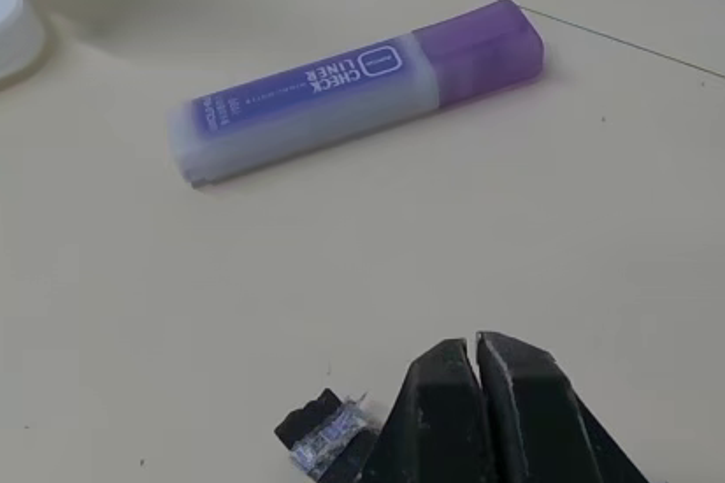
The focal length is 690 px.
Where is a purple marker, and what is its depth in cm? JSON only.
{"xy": [355, 90], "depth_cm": 20.5}
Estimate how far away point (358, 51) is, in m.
0.210
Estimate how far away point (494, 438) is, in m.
0.076
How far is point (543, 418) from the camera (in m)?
0.072
